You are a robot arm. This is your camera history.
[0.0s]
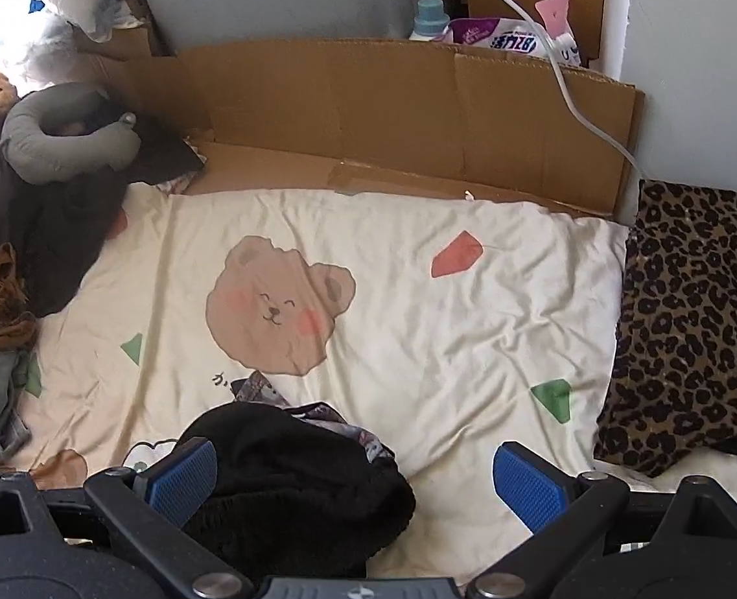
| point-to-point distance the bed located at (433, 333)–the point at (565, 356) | 15.8 cm |
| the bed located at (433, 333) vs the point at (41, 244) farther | the point at (41, 244) |
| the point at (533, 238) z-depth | 60.7 cm |
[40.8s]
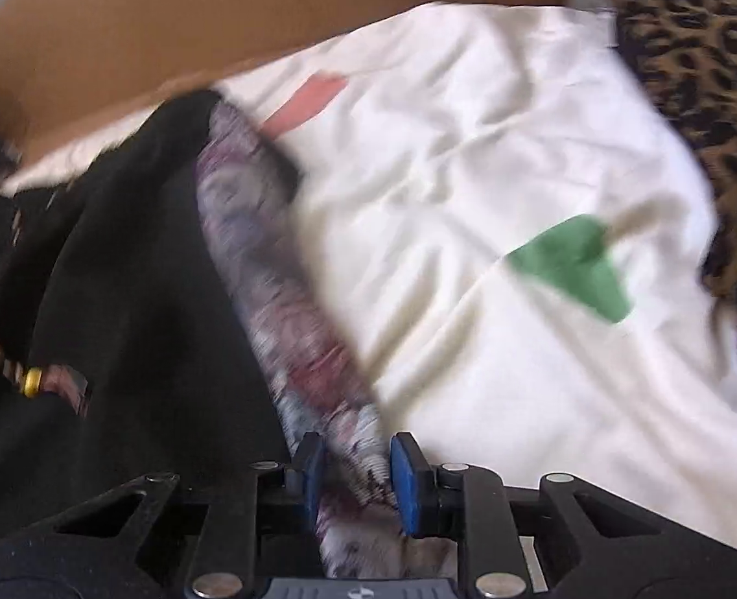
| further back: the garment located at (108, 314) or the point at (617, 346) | the garment located at (108, 314) |
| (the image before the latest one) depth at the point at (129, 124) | 82.8 cm |
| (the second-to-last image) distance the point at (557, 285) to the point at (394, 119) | 34.6 cm |
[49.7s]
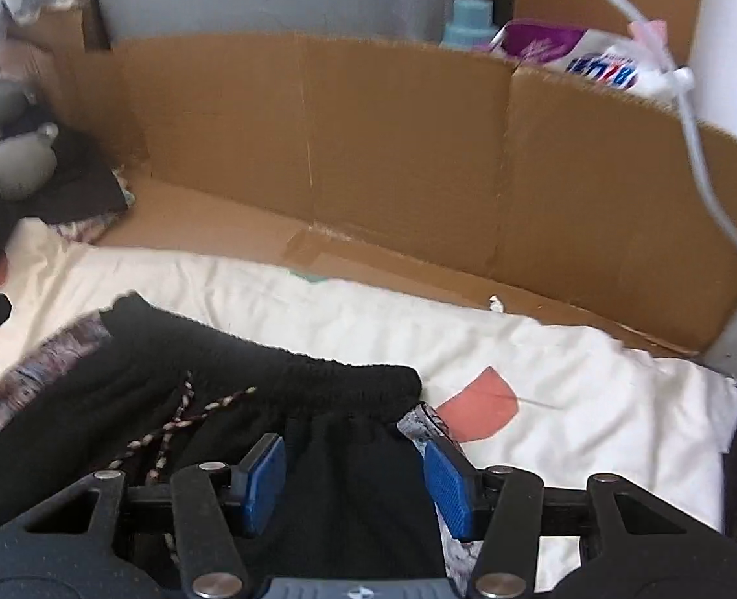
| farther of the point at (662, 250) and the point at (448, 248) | the point at (448, 248) |
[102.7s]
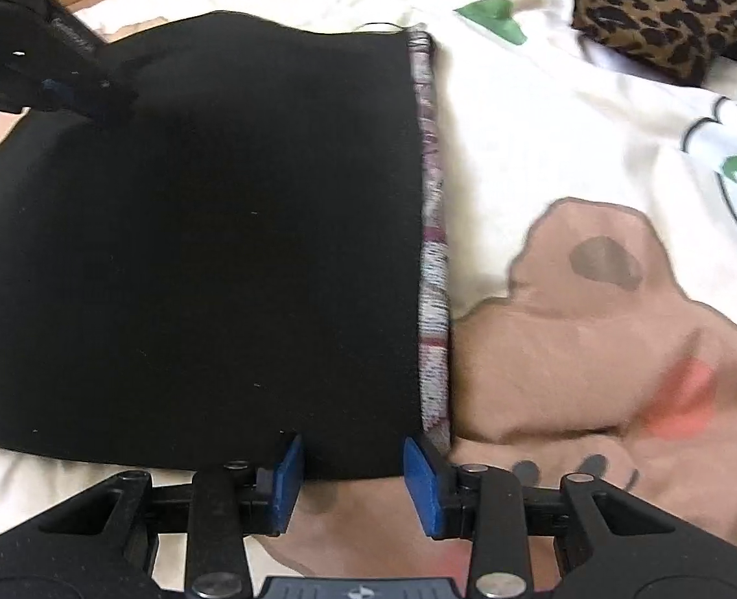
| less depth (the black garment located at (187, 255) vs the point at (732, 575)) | the point at (732, 575) |
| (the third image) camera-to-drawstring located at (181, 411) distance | 32.9 cm |
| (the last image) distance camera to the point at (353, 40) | 26.1 cm |
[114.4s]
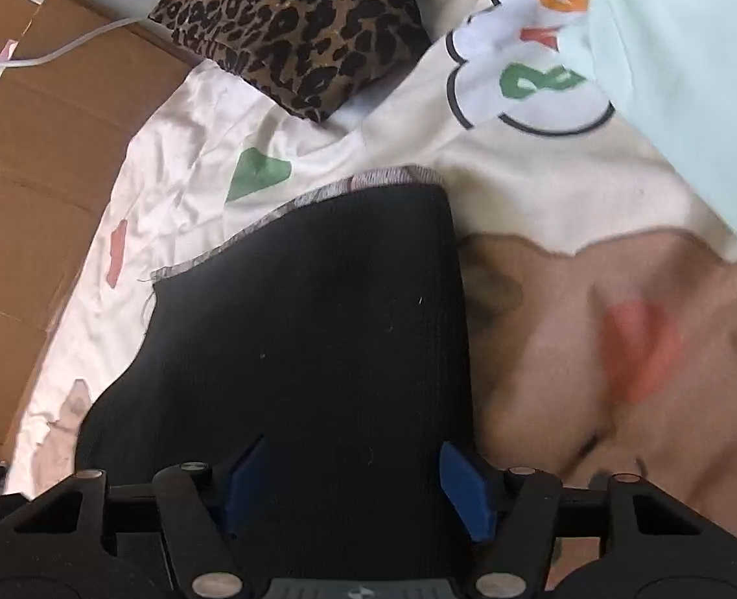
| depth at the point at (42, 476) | 43.4 cm |
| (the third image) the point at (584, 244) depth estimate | 39.2 cm |
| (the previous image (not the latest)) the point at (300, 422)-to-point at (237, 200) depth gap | 3.5 cm |
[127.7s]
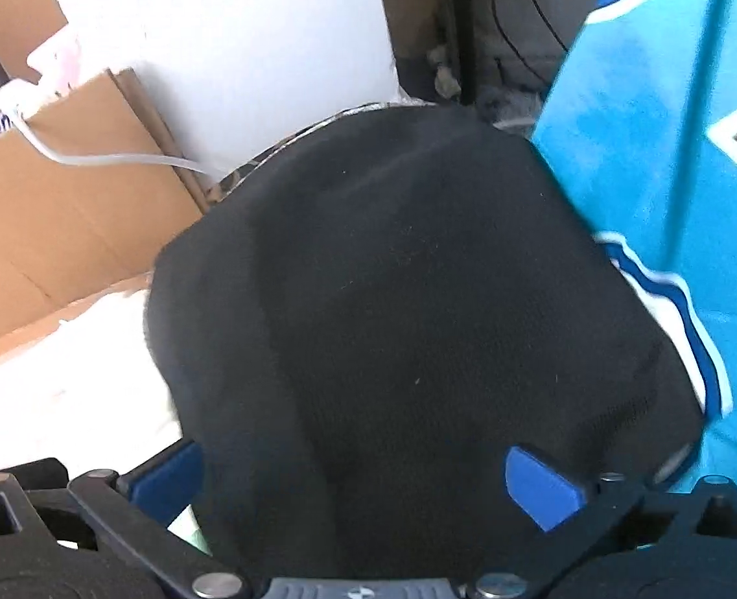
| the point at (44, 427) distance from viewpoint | 35.2 cm |
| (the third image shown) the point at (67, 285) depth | 46.9 cm |
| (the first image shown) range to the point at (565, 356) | 51.8 cm |
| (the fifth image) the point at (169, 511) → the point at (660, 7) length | 18.8 cm |
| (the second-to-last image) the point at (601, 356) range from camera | 15.3 cm |
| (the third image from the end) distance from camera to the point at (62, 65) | 17.8 cm |
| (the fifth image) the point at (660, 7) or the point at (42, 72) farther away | the point at (42, 72) |
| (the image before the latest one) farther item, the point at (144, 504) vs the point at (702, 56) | the point at (702, 56) |
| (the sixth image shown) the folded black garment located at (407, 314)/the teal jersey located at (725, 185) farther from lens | the folded black garment |
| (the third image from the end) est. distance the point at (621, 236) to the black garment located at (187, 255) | 18.5 cm |
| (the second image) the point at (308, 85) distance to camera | 33.2 cm |
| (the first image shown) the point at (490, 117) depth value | 61.0 cm |
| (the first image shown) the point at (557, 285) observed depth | 56.7 cm |
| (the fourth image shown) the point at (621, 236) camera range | 19.0 cm |
